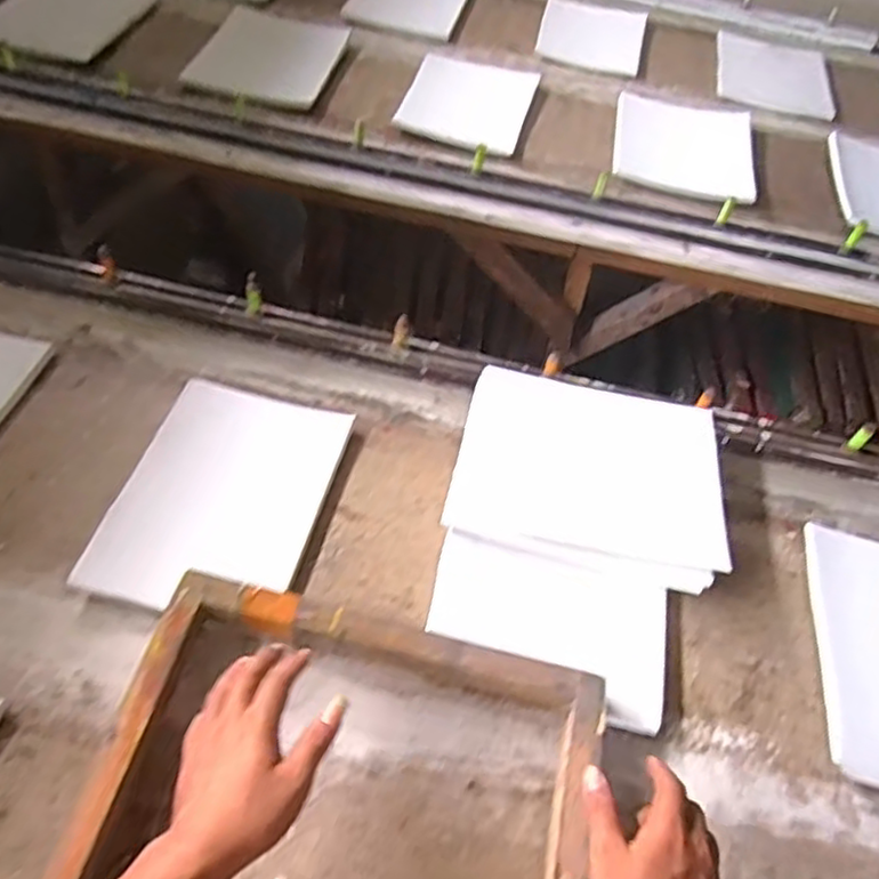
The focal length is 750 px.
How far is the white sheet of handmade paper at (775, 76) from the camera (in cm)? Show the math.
Opposite edges: (717, 66), (831, 90)
Real size ≈ 22.4 cm
Size in pixels = √((831 - 717)² + (90 - 66)²) = 116 px
Depth = focal length × real size / size in pixels = 750 × 22.4 / 116 = 144.8 cm
